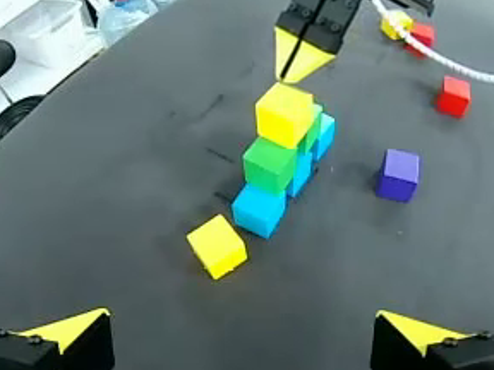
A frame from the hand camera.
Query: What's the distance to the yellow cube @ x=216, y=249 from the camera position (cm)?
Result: About 24.8 cm.
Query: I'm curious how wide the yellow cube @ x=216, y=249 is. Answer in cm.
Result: About 3.2 cm.
